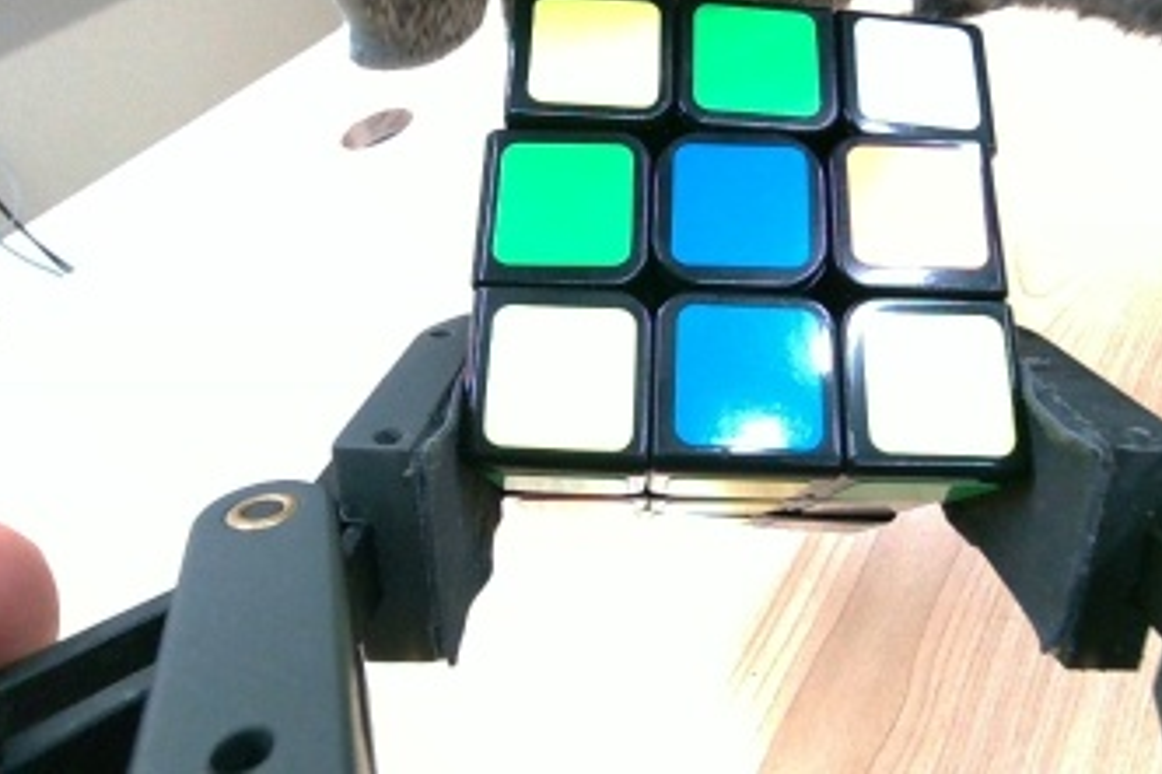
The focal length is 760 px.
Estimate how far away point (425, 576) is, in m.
0.074
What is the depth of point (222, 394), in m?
0.319
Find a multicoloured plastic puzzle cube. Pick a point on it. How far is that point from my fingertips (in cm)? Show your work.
Where the fingertips would meet: at (710, 367), depth ≈ 11.2 cm
Multicoloured plastic puzzle cube: at (743, 355), depth ≈ 8.1 cm
Ahead = object depth - fingertip depth = 8.1 - 11.2 = -3.1 cm
Right of the fingertips ≈ 0.1 cm
Down from the fingertips ≈ -0.2 cm
Total distance = sqrt(ahead^2 + right^2 + down^2) = sqrt((-3.1)^2 + 0.1^2 + (-0.2)^2) = 3.1 cm
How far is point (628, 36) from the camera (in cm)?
9.2
